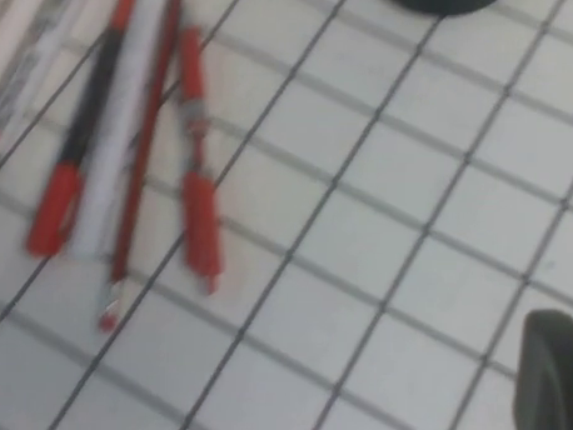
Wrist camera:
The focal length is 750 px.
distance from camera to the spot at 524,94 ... 363 mm
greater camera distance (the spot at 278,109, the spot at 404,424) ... the spot at 278,109
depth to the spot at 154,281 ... 334 mm
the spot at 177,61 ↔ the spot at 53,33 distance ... 61 mm
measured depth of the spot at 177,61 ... 380 mm
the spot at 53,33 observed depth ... 375 mm
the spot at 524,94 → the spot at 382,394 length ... 160 mm
